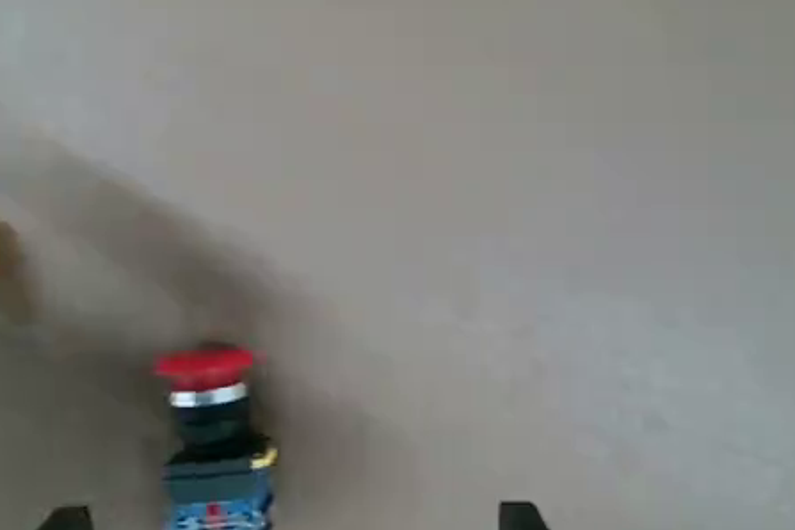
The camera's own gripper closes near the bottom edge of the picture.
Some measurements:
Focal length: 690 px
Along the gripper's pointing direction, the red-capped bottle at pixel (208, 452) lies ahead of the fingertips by 9.5 cm.
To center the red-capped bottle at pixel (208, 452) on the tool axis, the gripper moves 4.0 cm to the left and 2.5 cm down.
